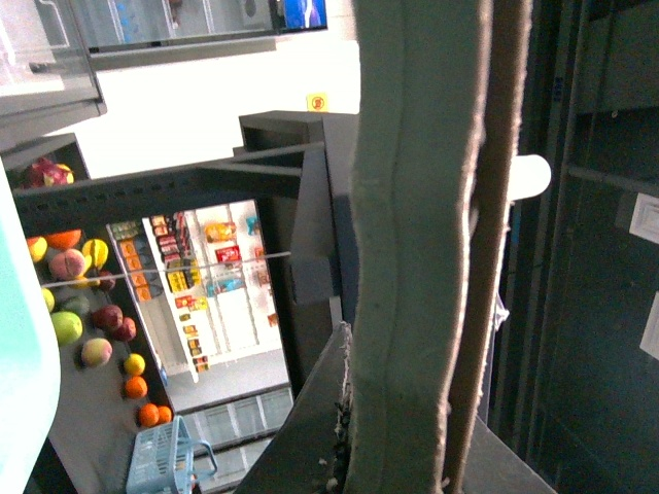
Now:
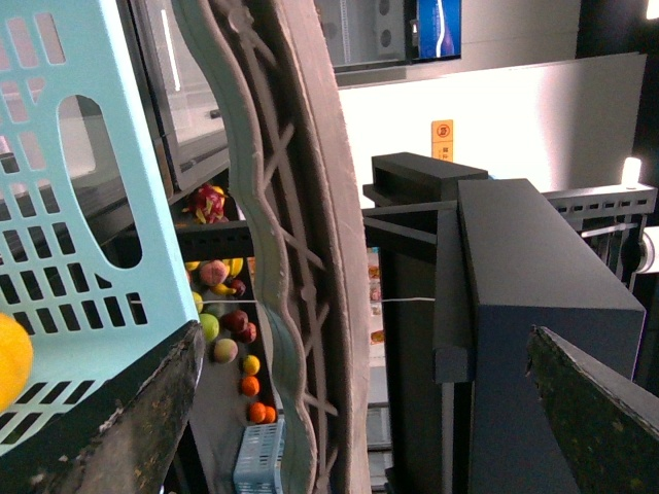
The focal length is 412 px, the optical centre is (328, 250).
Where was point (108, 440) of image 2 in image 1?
on the gripper
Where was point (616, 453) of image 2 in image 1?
on the gripper
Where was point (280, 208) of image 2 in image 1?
moved
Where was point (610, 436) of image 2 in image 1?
on the gripper
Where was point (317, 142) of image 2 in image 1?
moved
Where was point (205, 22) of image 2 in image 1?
moved
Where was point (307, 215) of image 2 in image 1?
moved
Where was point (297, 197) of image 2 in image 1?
moved
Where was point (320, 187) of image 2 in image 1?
moved
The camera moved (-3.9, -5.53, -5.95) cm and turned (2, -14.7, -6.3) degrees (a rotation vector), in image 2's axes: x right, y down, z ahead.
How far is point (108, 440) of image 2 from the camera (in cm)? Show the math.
Match in image 1: it moves with the camera, so can't triangulate
Estimated depth ≈ 6.4 cm
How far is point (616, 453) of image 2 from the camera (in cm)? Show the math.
Match in image 1: it moves with the camera, so can't triangulate
Estimated depth ≈ 7.3 cm
